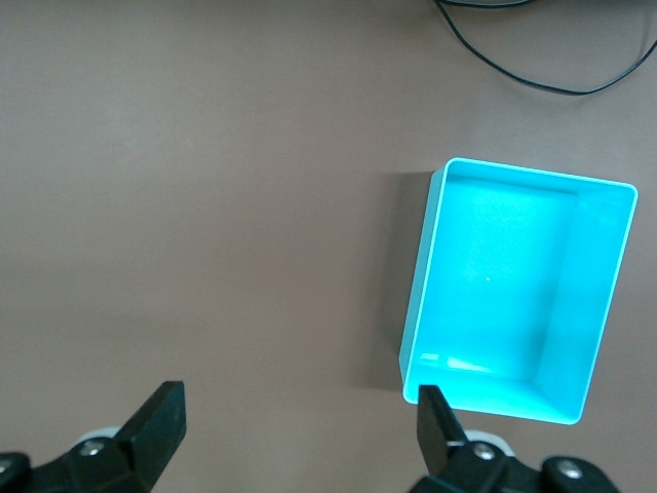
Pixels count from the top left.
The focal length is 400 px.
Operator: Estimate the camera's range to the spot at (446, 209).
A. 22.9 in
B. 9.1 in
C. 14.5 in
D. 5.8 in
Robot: A
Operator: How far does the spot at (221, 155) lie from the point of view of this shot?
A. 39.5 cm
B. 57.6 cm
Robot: B
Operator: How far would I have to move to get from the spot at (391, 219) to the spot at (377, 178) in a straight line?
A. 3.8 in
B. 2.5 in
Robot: B
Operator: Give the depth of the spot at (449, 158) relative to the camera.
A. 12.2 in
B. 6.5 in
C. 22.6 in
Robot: C
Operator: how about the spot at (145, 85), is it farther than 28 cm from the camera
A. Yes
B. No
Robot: A
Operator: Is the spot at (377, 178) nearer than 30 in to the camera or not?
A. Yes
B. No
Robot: A
